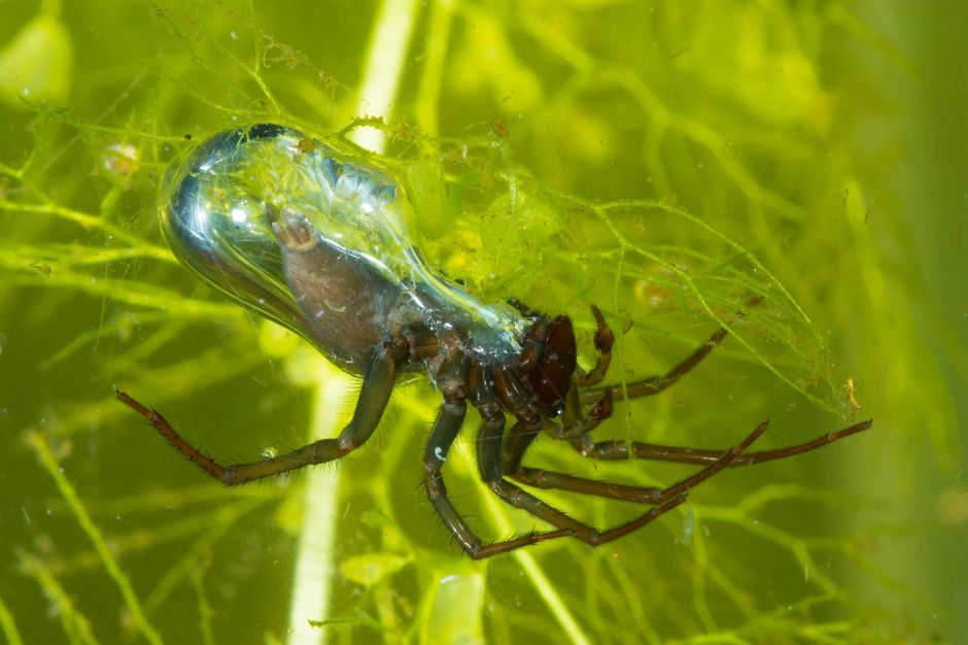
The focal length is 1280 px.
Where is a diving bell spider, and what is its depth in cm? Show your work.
Position in the image: (401, 325)
Endpoints: (169, 175), (684, 500)
Span in pixels = √((684 - 169)² + (500 - 175)²) = 609 px
True span ≈ 2.1 cm
Distance = focal length · true span / span in pixels = 1280 · 2.1 / 609 = 4.4 cm
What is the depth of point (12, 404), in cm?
5.2
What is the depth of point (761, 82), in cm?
5.4
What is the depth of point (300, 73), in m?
0.05
